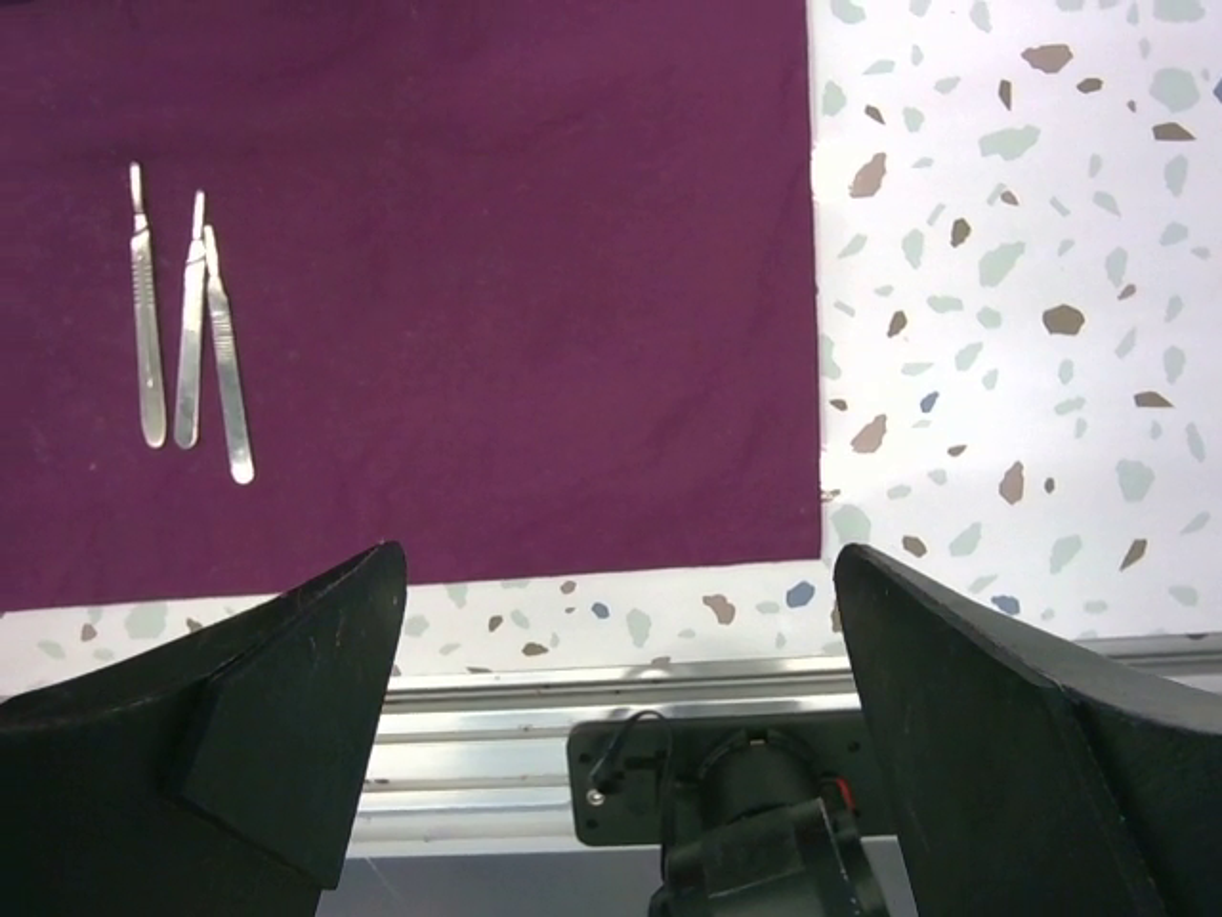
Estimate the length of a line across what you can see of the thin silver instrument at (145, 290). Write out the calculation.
Actual size ≈ 13.5 cm
Edges: (138, 164), (155, 447)
Size in pixels = √((155 - 138)² + (447 - 164)²) = 284 px
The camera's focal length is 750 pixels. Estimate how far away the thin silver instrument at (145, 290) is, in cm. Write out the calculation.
Depth = focal length × actual size / size in pixels = 750 × 13.5 / 284 = 35.7 cm
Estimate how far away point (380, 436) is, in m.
0.373
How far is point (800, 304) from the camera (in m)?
0.349
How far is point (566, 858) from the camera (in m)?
0.421
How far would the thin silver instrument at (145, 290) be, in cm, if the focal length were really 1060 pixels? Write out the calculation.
Depth = focal length × actual size / size in pixels = 1060 × 13.5 / 284 = 50.4 cm
